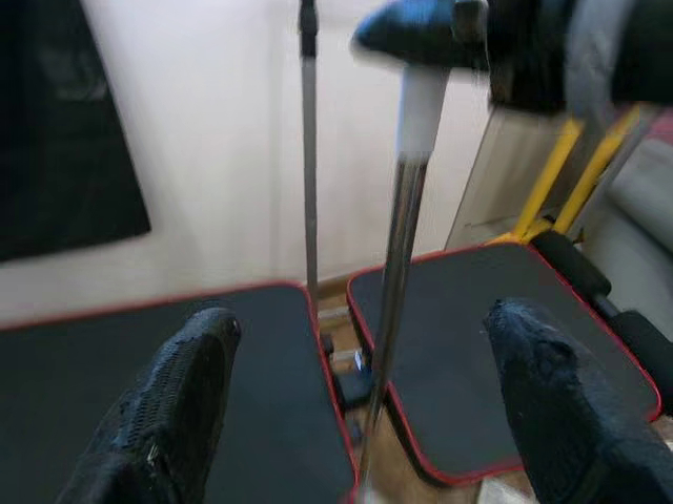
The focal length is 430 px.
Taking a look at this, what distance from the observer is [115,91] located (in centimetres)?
61.5

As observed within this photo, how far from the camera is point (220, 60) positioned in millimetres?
643

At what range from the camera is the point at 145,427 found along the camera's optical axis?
64 mm

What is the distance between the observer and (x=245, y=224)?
0.892 metres

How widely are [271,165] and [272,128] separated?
0.079 m

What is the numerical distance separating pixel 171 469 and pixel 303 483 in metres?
0.379

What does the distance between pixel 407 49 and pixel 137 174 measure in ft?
2.163

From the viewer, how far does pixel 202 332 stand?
85 millimetres

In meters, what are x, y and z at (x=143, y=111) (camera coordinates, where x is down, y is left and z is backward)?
(-0.217, 0.303, -0.652)

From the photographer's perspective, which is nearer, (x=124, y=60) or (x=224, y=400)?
(x=224, y=400)

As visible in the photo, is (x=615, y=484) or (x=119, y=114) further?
(x=119, y=114)

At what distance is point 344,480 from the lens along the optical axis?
405mm

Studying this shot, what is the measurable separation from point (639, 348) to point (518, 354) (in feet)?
1.854

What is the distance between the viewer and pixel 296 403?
0.452m

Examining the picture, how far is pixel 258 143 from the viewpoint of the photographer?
2.530 feet

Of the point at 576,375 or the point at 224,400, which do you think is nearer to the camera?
the point at 576,375

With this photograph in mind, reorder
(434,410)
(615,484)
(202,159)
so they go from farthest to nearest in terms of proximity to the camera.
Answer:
(202,159)
(434,410)
(615,484)

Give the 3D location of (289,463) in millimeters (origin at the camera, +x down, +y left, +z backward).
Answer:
(202, 49, -409)

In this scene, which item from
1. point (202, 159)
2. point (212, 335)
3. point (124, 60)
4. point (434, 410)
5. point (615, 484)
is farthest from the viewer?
point (202, 159)

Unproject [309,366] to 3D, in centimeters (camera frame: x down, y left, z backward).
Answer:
(13.1, 3.6, -48.9)

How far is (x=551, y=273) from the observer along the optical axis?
0.588 metres

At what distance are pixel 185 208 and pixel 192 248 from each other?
0.105 metres

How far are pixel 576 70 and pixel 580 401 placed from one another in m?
0.112
